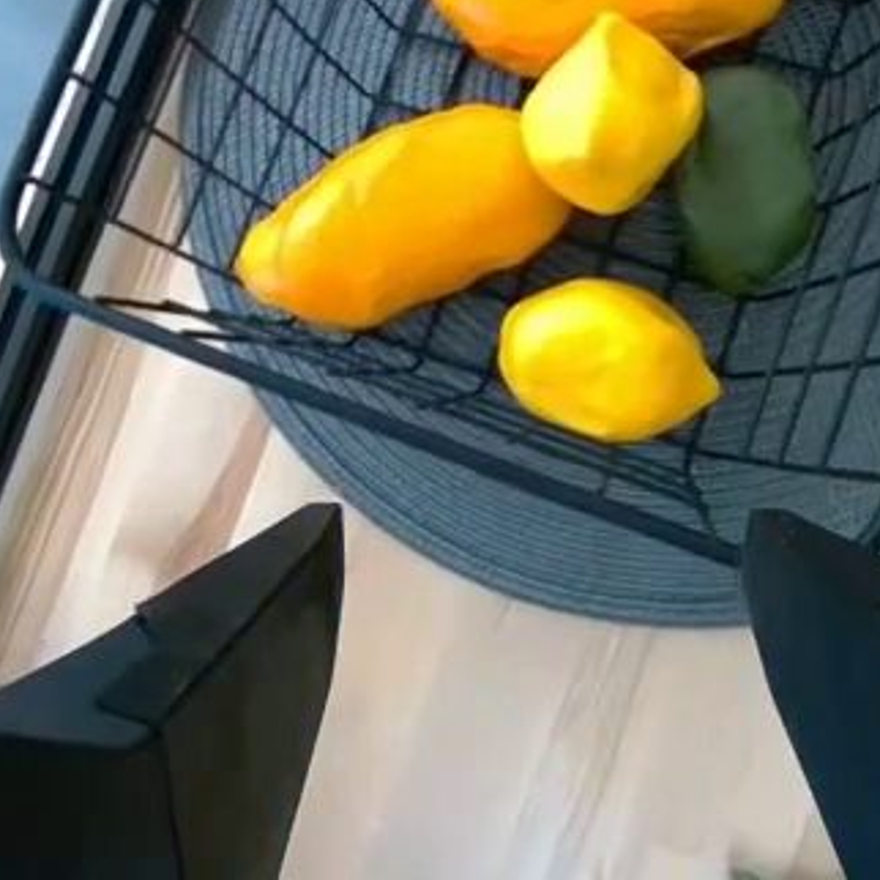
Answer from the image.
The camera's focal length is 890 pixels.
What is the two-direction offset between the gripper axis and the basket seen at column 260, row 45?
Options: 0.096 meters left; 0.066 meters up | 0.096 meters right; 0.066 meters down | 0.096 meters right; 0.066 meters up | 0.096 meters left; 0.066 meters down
0.096 meters left; 0.066 meters up
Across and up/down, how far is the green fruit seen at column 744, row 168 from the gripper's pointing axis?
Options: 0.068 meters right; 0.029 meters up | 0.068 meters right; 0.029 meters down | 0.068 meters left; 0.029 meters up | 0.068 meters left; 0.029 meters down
0.068 meters right; 0.029 meters up
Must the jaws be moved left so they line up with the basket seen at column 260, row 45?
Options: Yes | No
Yes
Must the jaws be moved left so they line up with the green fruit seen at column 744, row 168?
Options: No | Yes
No
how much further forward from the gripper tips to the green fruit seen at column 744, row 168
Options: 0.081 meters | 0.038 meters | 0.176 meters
0.176 meters
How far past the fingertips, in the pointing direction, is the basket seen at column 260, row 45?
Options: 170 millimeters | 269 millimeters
269 millimeters
